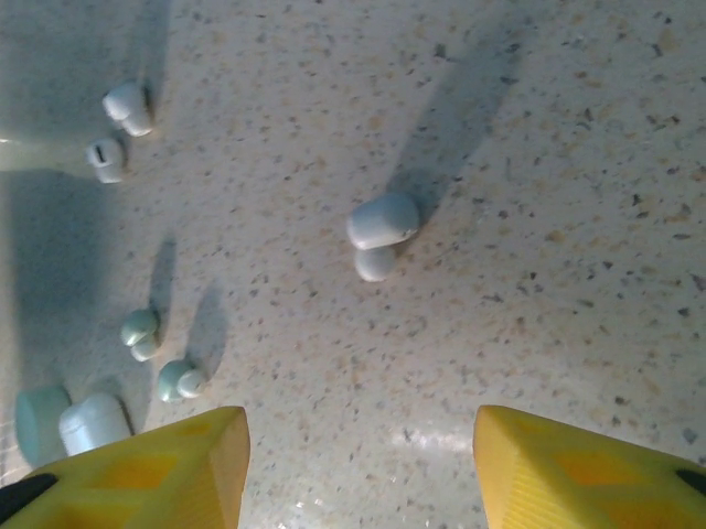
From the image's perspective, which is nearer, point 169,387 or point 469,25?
point 469,25

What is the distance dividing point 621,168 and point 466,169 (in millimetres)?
36

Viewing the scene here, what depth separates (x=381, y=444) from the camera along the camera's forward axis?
147 mm

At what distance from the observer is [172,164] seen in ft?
0.64

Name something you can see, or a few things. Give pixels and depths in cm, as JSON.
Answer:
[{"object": "white earbud", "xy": [383, 226], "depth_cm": 12.0}]

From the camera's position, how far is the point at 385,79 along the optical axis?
0.13m

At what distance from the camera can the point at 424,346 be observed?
13.2 cm

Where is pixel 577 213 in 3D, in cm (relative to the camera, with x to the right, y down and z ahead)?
(5.3, -1.3, 10.2)

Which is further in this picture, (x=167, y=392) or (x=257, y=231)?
(x=167, y=392)

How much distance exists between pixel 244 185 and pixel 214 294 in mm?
52

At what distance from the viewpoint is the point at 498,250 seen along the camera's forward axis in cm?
11.5

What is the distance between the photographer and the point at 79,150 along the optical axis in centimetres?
24.8

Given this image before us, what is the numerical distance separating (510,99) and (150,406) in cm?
23.5

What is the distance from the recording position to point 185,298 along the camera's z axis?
0.670ft

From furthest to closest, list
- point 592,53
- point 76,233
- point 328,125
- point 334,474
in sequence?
point 76,233
point 334,474
point 328,125
point 592,53

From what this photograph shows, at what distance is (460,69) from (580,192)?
0.04 meters

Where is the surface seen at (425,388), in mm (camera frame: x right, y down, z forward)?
(22, 37, 134)

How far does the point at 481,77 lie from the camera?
11.1 cm
